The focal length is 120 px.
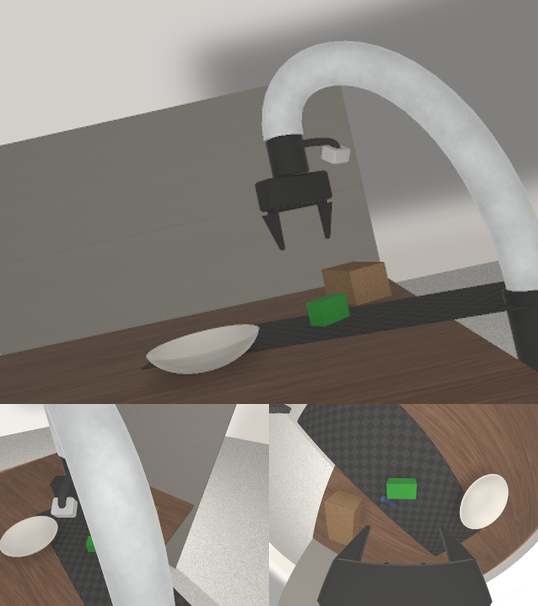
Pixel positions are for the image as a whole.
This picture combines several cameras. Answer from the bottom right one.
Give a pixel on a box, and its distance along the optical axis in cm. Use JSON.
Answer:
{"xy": [343, 517], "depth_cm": 25.6}

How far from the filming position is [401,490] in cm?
25.0

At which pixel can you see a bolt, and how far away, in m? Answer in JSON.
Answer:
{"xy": [388, 501], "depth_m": 0.301}

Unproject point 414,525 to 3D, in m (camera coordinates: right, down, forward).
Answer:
(0.033, 0.062, 0.355)

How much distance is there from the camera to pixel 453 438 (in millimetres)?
227

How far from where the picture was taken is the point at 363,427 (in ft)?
0.705

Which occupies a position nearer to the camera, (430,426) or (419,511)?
(430,426)

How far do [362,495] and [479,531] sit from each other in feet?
1.415

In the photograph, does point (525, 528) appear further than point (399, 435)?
Yes

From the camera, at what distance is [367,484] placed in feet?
0.945

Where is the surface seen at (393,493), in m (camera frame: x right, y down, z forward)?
(-0.022, -0.026, 0.253)

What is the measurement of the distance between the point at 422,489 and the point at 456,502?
109 mm

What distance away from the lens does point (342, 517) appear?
25.6cm

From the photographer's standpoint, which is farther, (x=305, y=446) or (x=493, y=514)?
(x=305, y=446)

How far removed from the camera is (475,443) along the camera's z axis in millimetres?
228

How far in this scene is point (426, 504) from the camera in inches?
12.47

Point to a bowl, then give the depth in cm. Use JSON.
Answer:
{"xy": [484, 501], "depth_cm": 30.5}

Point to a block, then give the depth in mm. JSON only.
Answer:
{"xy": [401, 489], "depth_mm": 248}

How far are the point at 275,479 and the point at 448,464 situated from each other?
6.980 ft

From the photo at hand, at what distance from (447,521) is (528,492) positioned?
15.86 inches

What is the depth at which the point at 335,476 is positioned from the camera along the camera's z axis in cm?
27.5
